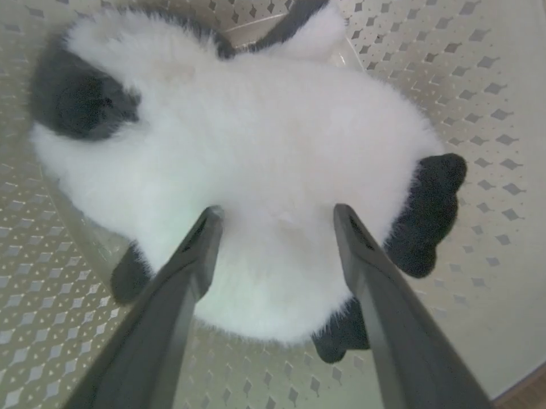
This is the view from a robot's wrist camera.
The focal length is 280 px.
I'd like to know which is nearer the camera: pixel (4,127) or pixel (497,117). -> Pixel (497,117) is nearer the lens.
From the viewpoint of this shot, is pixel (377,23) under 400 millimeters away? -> yes
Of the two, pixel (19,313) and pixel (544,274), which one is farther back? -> The more distant is pixel (19,313).
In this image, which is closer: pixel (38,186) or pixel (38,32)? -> Pixel (38,32).
